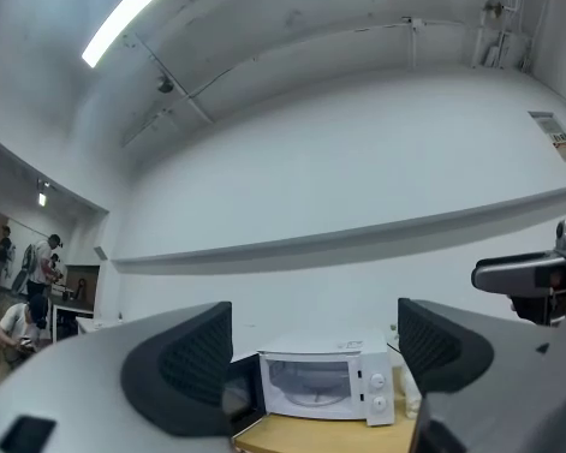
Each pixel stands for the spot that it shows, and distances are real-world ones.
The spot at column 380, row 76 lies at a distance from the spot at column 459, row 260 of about 166.4 cm.
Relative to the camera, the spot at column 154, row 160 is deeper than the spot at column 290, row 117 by 96.7 cm.
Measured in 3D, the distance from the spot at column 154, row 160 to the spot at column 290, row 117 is 220.0 cm.
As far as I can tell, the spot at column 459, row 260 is 69.4 cm from the camera.
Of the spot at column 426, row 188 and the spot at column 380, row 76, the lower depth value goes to the spot at column 426, row 188.
